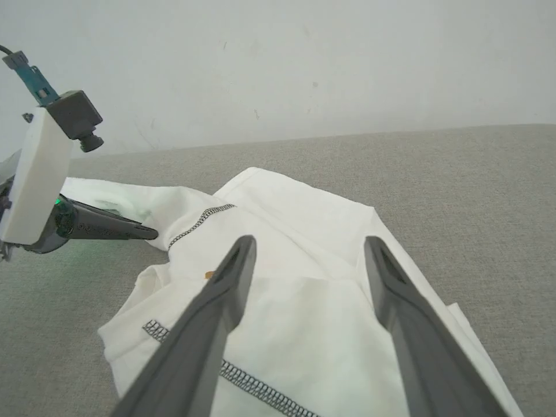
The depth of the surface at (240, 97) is 22.4 in.
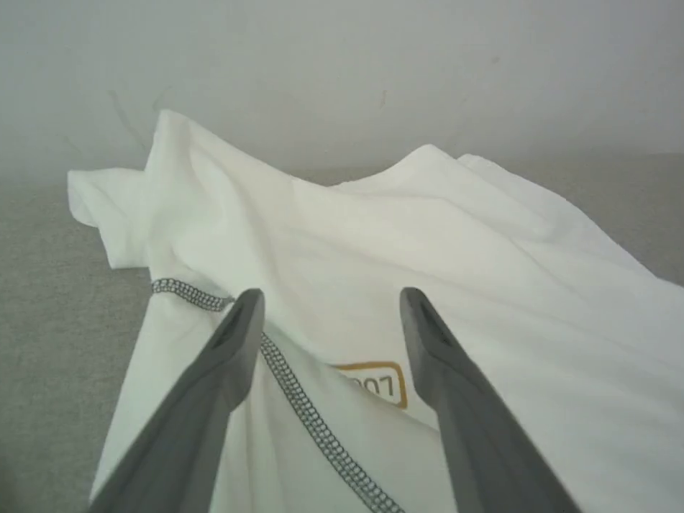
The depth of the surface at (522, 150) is 18.1 in.
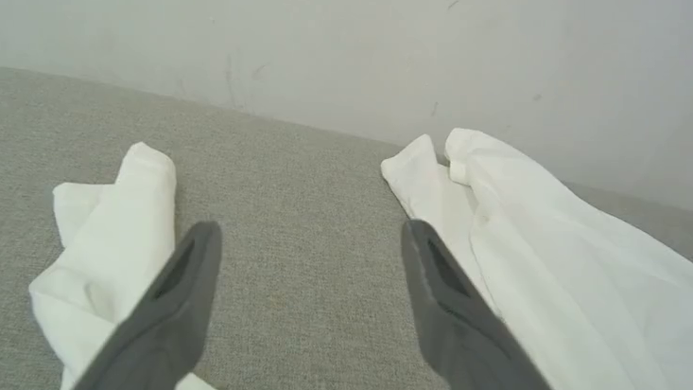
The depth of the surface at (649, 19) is 21.7 in.
